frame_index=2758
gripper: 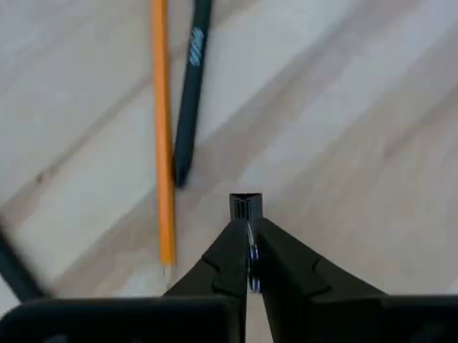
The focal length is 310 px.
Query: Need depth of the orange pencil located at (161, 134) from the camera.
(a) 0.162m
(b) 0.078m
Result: a
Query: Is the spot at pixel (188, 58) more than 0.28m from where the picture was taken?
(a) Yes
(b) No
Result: b
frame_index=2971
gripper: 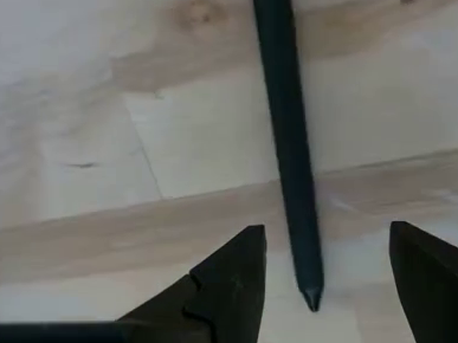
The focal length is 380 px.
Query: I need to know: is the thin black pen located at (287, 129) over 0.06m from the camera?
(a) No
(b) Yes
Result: b
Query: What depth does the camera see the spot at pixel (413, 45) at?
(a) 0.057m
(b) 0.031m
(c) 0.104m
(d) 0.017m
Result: c
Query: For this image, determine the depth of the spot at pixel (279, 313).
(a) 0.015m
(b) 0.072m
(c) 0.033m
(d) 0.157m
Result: d
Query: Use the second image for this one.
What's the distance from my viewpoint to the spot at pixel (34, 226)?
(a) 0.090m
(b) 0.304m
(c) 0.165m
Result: c
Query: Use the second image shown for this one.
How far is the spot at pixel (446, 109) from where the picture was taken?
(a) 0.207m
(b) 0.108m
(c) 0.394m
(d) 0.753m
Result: b
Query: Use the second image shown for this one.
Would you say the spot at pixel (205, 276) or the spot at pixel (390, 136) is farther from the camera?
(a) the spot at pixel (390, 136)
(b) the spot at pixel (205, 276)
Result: a
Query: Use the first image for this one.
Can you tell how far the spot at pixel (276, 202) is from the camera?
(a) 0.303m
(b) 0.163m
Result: b
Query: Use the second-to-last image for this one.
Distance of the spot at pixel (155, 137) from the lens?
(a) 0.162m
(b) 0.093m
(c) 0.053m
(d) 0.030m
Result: a
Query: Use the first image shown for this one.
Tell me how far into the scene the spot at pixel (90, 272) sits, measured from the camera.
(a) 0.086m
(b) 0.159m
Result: b
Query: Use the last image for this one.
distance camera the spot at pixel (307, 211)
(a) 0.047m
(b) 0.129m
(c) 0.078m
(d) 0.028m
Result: b
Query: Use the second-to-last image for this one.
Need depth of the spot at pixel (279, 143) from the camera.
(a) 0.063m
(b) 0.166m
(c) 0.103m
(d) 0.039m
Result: b
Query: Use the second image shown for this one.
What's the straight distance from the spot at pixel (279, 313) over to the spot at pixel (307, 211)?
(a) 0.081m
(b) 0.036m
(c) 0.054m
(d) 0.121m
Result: c
